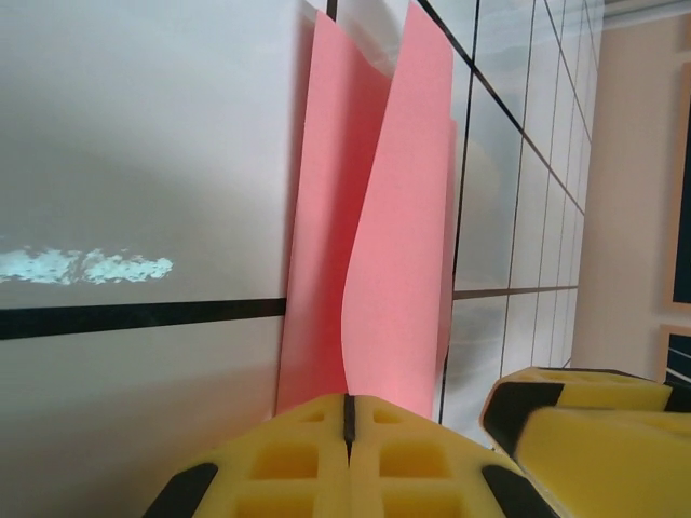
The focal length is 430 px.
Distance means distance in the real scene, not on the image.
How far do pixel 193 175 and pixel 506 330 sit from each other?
9.59 inches

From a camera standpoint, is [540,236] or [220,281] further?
[540,236]

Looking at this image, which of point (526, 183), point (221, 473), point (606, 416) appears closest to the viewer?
point (221, 473)

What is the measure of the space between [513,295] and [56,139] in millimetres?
270

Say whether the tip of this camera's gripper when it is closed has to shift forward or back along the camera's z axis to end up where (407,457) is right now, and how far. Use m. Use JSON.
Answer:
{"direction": "back", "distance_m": 0.021}

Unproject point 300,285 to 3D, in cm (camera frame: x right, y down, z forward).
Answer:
(-1.0, 0.6, 10.1)

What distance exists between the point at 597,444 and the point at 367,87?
0.343 feet

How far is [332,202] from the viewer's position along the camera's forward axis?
0.108 metres

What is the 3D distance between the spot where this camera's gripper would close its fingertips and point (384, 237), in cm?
5.4

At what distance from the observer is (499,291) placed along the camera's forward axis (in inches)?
9.83

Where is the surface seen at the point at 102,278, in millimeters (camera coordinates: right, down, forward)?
(-36, 3, 64)

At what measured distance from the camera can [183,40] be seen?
7.1 centimetres

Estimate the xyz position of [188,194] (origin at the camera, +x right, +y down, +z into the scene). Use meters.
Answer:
(-0.027, -0.012, 0.075)

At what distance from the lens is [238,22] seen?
8.0cm

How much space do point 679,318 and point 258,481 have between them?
2.211ft

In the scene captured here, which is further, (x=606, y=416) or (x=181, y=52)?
(x=606, y=416)

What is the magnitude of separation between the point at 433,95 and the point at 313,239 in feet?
0.241

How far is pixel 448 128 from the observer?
6.07 inches

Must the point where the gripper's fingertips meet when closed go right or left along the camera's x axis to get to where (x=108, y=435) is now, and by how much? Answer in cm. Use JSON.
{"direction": "left", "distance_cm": 3.8}

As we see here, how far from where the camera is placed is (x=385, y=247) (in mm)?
128

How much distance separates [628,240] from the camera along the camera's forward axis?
58.3 cm

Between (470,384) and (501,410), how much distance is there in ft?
0.315

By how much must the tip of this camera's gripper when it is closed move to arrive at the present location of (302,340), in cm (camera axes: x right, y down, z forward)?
(-1.1, -1.5, 0.9)

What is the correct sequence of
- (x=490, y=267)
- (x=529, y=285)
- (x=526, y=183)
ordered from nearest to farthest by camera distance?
(x=490, y=267) → (x=526, y=183) → (x=529, y=285)

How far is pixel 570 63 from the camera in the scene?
402 mm

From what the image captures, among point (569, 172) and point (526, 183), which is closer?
point (526, 183)

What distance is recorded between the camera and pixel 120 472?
0.224 feet
